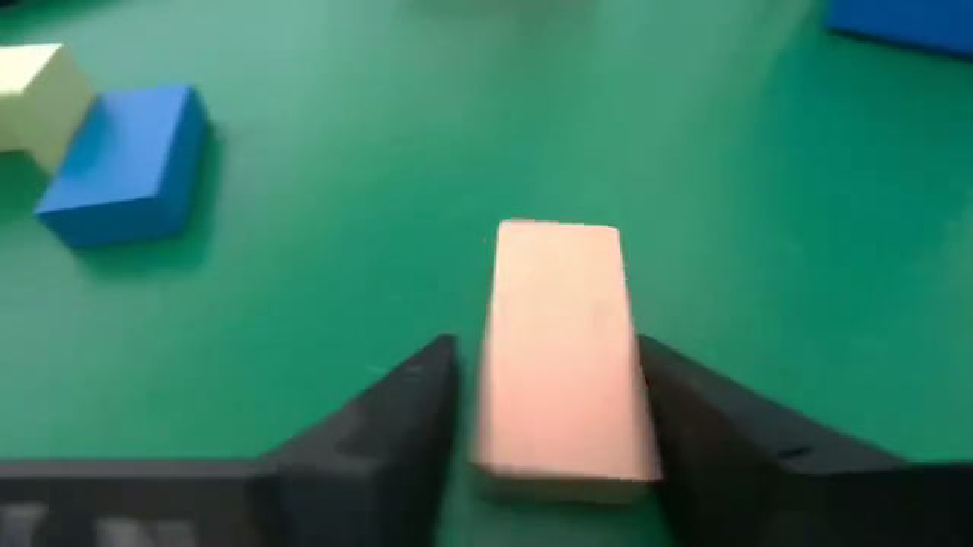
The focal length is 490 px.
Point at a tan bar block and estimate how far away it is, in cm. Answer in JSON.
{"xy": [566, 441], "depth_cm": 8.3}
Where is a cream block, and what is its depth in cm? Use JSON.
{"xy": [46, 88], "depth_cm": 13.2}
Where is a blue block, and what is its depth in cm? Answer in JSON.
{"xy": [119, 192], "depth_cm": 12.2}
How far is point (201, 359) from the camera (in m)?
0.107
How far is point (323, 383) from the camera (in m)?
0.104
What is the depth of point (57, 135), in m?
0.134
